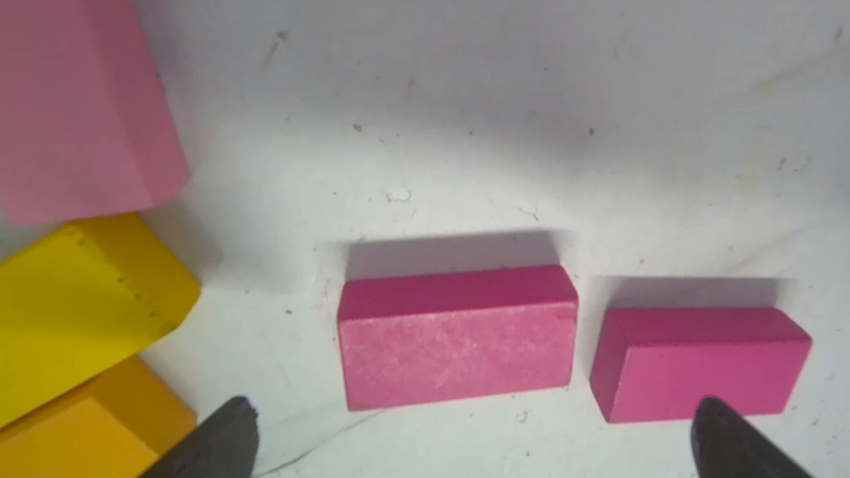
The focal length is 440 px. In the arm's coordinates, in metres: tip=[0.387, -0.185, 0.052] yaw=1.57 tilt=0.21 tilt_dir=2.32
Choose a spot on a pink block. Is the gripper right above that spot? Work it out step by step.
Pink block: at (21, 26)
Spot straight below the gripper: (469, 358)
Error right in the image ≈ -0.076 m
Error up in the image ≈ 0.077 m
Image right, in the arm's axes = (cos(yaw), sin(yaw)) = (cos(1.57), sin(1.57)) = (0.001, 1.000)
Image up, in the arm's axes = (-sin(yaw), cos(yaw)) = (-1.000, 0.001)
Move = error right · image right + error up · image up = -0.076 · (0.001, 1.000) + 0.077 · (-1.000, 0.001) = (-0.077, -0.076) m
Goal = tip + move = (0.387, -0.185) + (-0.077, -0.076) = (0.310, -0.261) m
Length of the move = √((-0.077)² + (-0.076)²) = 0.108 m
Lined up (within 0.02 m)? 0.108 ≥ 0.02, so no
